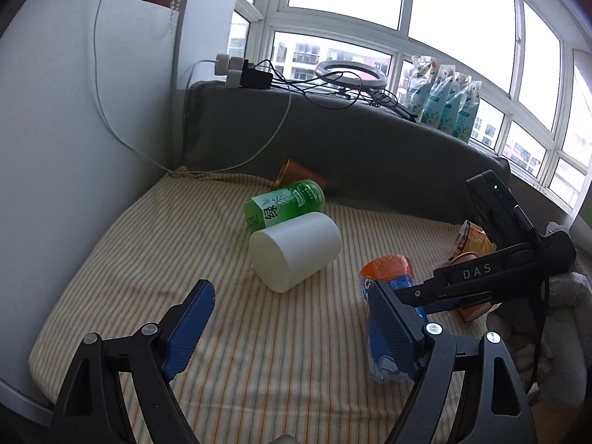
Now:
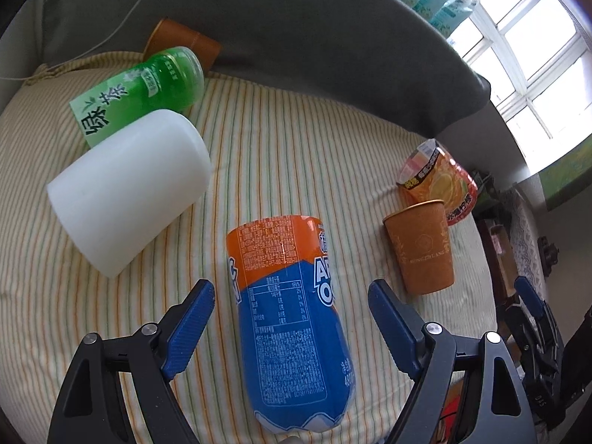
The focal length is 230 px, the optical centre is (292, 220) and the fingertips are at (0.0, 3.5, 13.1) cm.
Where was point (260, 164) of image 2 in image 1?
[361, 252]
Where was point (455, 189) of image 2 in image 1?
[486, 248]
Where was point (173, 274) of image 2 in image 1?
[316, 300]
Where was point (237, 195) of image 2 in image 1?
[350, 266]
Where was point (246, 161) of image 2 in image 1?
[353, 250]
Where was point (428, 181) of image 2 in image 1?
[466, 248]
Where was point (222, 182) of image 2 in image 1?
[340, 259]
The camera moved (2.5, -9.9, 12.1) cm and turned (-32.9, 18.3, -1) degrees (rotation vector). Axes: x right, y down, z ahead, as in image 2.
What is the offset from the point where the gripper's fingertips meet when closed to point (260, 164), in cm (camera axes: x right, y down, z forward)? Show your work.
In image 1: (361, 252)
Lens distortion: small
With the camera's turn undone = (361, 252) rotated by (32.9, -18.3, 1) degrees = (287, 114)
Disparity in y = 114 - 164 = -50 px
Pixels from centre = 114 - 220 = -106 px
Depth = (focal length · move down - pixels from centre · move ahead) / disparity = (230 · (-9.9) - (-106) · 12.1) / (-50) = (-2277 - (-1282.6)) / (-50) = -994.4 / (-50) = 19.9 cm
Right of the camera = (x - centre x) · depth / focal length = (260 - 292) · 19.9 / 230 = -2.8 cm
Down from the camera = (y - centre y) · depth / focal length = (164 - 220) · 19.9 / 230 = -4.8 cm
From the fingertips = (right, down, depth) - fingertips = (-2.8, -4.8, 19.9) - (0.0, 3.5, 13.1) = (-2.8, -8.3, 6.8) cm
If I closed now, would that point be between the fingertips? no
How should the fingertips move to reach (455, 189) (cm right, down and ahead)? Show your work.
In image 1: (486, 248)
Lens distortion: too large to triangulate
Depth by eye ≈ 22.7 cm
Right of the camera ≈ 19.8 cm
Down from the camera ≈ -3.7 cm
From the fingertips = (right, down, depth) - fingertips = (19.8, -3.7, 22.7) - (0.0, 3.5, 13.1) = (19.8, -7.2, 9.6) cm
If I closed now, would that point be between the fingertips? no
